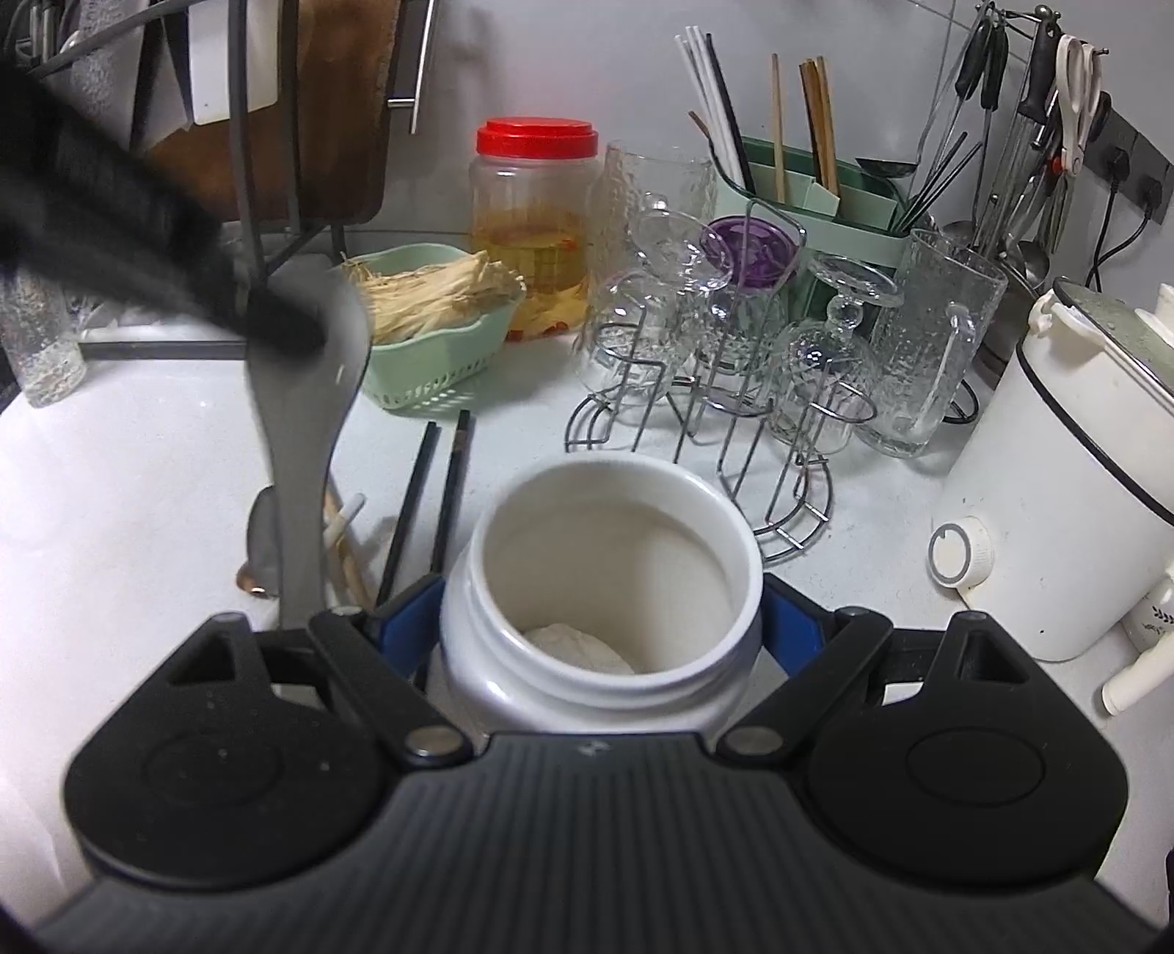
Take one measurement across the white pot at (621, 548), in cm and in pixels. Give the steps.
Physical size ~ 6.6 cm
Edges: (445, 591), (761, 592)
Apparent size = sqrt((761 - 445)**2 + (592 - 591)**2) = 316 px
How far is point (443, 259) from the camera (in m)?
0.400
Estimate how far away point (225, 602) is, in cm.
21.7
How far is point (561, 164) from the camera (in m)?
0.349
